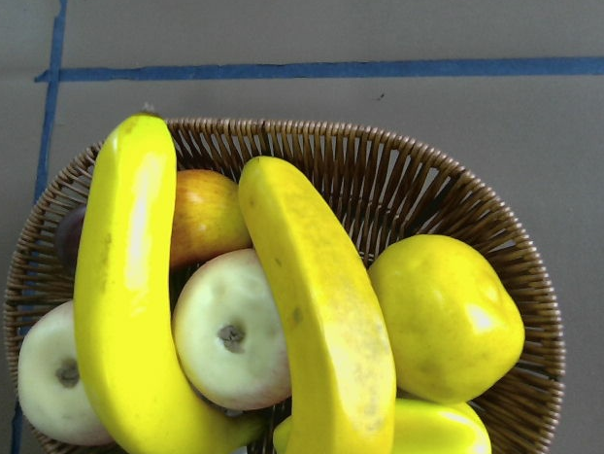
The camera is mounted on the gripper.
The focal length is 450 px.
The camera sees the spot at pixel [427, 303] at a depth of 0.188 m.
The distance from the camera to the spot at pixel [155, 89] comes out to 0.312 m.
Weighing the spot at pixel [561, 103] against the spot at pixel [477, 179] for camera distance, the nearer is the spot at pixel [477, 179].
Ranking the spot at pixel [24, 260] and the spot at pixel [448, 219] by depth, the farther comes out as the spot at pixel [24, 260].
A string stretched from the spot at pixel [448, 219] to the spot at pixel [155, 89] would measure 0.214 m.
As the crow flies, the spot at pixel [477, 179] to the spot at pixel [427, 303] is 0.070 m.
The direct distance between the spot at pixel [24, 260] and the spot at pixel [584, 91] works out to 0.347 m.
